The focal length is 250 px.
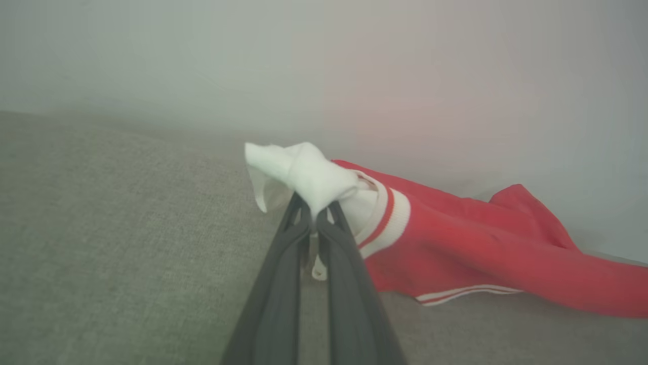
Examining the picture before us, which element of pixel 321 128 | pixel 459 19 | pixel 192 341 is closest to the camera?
pixel 192 341

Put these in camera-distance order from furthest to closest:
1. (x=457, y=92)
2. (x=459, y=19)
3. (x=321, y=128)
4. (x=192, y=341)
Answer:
(x=321, y=128), (x=457, y=92), (x=459, y=19), (x=192, y=341)

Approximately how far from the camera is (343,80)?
31.7cm

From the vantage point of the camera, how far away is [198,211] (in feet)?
0.603

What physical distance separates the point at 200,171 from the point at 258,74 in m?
0.173

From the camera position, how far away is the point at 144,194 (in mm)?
180

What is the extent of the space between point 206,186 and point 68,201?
0.287ft

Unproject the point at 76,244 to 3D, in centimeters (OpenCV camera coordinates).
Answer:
(-14.7, 4.2, 14.2)

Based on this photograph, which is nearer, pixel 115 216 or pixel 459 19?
pixel 115 216

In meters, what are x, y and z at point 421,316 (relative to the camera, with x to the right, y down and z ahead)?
(0.073, 0.103, 0.177)

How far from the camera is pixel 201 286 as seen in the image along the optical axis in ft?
0.487

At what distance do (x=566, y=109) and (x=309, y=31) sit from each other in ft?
1.107

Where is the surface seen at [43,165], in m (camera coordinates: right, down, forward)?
(-0.204, -0.007, 0.172)

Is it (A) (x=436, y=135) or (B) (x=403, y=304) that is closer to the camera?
(B) (x=403, y=304)

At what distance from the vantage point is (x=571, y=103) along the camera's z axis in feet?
0.968

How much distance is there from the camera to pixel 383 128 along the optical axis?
355 millimetres

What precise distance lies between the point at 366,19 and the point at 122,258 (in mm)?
303

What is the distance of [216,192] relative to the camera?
7.94 inches

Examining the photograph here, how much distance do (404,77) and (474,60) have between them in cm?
7.9

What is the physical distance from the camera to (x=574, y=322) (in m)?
0.219

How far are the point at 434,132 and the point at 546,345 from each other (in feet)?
0.842

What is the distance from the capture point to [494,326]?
189mm
